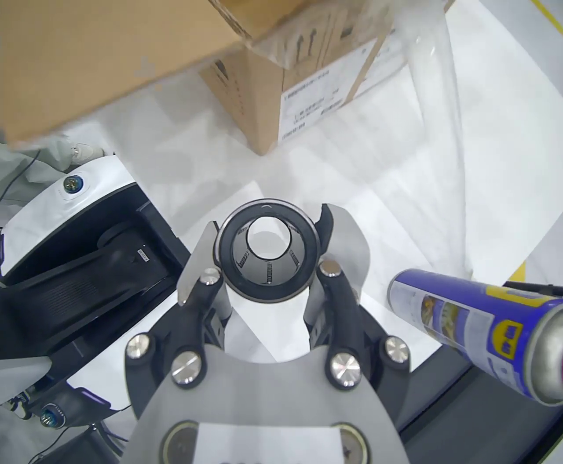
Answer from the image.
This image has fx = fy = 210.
What's nearer the camera in this picture, pixel 100,368 or pixel 412,327?

Pixel 412,327

Depth-wise, which is further back, pixel 169,153 or pixel 323,269?

Pixel 169,153

What's the distance to pixel 256,313 from the camera position, in m? A rough figure will do.

0.26 meters

Give an estimate of the distance between pixel 323,269 and pixel 169,153. (Unit: m) A rough figure will do.

0.27 meters

